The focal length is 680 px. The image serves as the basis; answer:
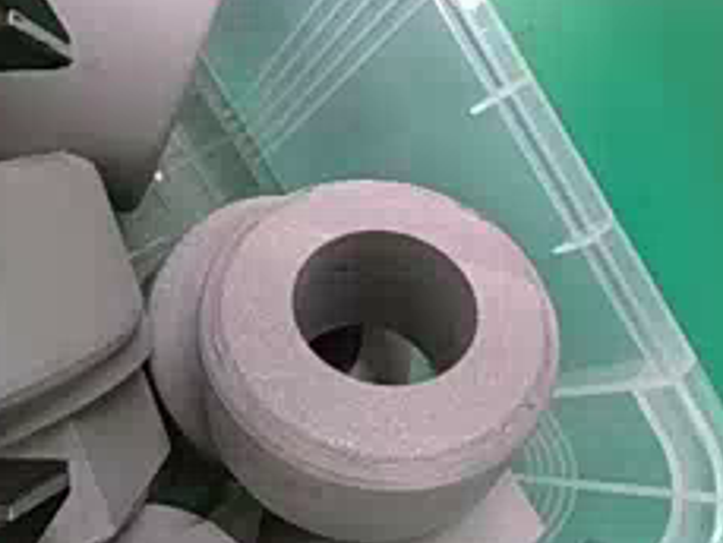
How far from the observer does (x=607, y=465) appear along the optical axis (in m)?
0.226

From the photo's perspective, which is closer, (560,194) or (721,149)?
(560,194)

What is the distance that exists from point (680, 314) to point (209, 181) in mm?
301

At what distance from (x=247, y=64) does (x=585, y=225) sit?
6.00 inches

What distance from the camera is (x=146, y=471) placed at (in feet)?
0.642

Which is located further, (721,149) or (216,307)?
(721,149)

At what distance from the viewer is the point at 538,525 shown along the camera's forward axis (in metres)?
0.221

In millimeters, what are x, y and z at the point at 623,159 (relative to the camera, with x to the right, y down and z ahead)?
(169, -72, 434)

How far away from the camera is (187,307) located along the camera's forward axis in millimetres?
207

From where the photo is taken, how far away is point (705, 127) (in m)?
0.476

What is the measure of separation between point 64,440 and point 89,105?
0.284 ft

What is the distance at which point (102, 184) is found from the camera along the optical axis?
19.7 centimetres

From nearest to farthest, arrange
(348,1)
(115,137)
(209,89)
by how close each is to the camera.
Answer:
(115,137) < (348,1) < (209,89)

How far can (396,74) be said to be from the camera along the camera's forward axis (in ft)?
0.702

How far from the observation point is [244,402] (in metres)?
0.162

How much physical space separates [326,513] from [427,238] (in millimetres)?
79

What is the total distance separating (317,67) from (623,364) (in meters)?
0.143

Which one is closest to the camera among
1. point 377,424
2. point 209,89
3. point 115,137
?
point 377,424

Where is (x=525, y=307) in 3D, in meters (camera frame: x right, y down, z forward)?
(0.044, 0.010, 0.183)

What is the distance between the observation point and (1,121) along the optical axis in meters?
0.176

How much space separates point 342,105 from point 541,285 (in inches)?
3.88

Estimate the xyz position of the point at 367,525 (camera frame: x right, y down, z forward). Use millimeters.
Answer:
(2, 64, 171)

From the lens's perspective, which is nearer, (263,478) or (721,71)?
(263,478)
